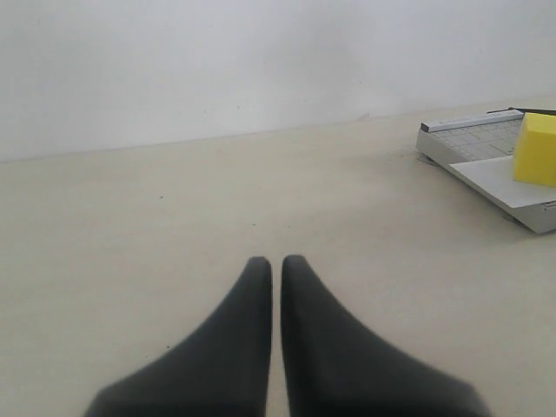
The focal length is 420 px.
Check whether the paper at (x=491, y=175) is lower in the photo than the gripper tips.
No.
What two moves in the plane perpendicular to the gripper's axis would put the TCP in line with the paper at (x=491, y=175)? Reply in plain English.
You'd move 256 millimeters to the right and 84 millimeters down.
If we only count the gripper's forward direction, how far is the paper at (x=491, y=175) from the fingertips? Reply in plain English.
Around 351 millimeters to go.
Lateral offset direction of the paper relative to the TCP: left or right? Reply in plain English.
Right!
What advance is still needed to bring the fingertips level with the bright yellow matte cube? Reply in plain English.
Still 330 millimeters.
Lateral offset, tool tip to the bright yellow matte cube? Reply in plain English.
From here, 286 millimeters to the right.
